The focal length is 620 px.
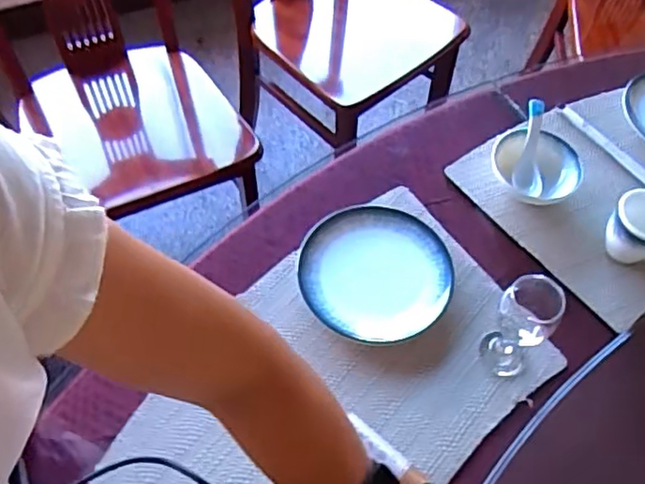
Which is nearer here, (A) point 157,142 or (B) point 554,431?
(B) point 554,431

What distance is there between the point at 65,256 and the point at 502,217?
601mm

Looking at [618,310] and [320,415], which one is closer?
[320,415]

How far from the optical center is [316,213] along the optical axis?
76.7 centimetres

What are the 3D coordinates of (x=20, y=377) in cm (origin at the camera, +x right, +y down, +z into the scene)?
(-16.7, 7.5, 35.2)

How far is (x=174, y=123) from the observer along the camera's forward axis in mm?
1800

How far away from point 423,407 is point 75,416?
1.170ft

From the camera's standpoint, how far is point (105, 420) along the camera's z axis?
63.8 centimetres

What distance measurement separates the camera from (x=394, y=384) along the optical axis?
0.665 m

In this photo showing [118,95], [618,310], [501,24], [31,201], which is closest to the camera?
[31,201]

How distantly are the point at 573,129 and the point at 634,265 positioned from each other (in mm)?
224

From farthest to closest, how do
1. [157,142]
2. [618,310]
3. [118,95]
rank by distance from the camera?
[157,142] > [118,95] > [618,310]

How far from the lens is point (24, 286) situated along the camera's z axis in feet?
0.962

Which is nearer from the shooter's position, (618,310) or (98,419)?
(98,419)

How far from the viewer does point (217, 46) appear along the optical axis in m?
2.092

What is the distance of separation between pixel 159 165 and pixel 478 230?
46.62 inches

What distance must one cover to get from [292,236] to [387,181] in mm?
152

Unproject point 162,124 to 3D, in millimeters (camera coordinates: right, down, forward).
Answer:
(-456, -337, 1803)

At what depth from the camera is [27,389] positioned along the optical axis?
14.29 inches

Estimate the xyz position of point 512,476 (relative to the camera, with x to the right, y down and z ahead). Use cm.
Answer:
(24.0, 29.6, 77.5)

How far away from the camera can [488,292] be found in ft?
2.389

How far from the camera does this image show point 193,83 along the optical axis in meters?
1.466

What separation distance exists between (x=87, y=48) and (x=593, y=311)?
1163 mm
